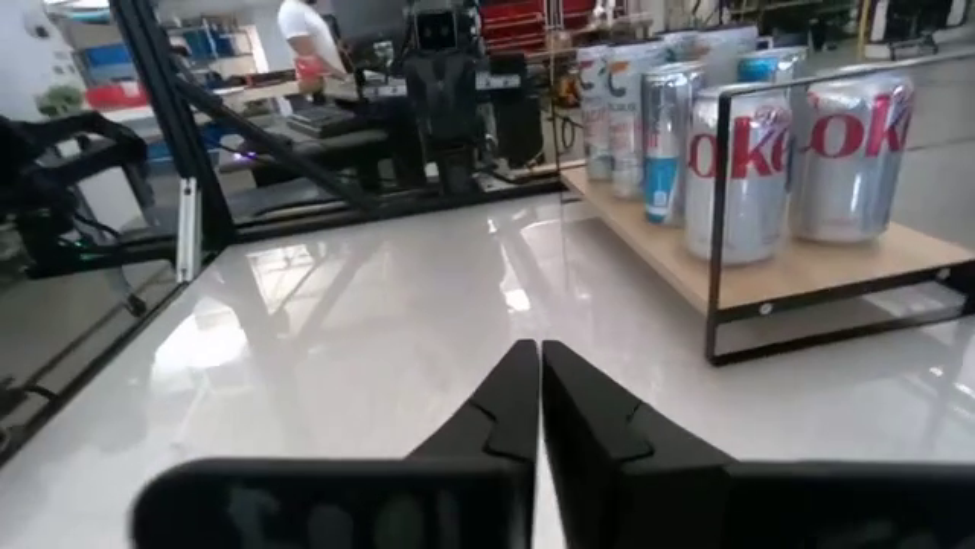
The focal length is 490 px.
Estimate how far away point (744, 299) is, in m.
0.33
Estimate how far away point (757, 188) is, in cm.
34.2
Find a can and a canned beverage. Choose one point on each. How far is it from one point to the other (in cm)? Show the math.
Can: at (675, 81), depth ≈ 41.1 cm
Canned beverage: at (861, 105), depth ≈ 33.4 cm
Difference in the image plane ≈ 11.0 cm
Depth difference = 41.1 - 33.4 = 7.7 cm
Distance = sqrt(difference in the image plane^2 + depth difference^2) = sqrt(11.0^2 + 7.7^2) = 13.4 cm
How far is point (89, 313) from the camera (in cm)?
54.9
